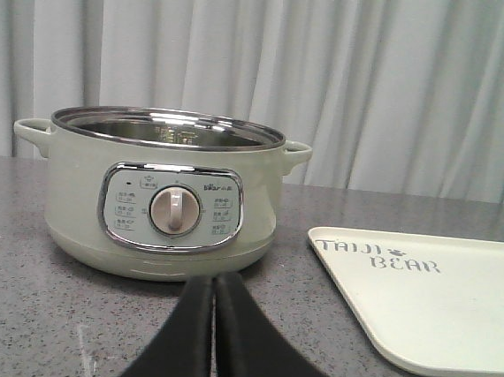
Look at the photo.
The round off-white dial lies ahead of the gripper tips, along the gripper axis, by 8.3 inches.
The pot lies ahead of the gripper tips, along the gripper axis, by 8.6 inches.
The pot lies to the gripper's left.
Relative to my fingers, the round off-white dial is on my left.
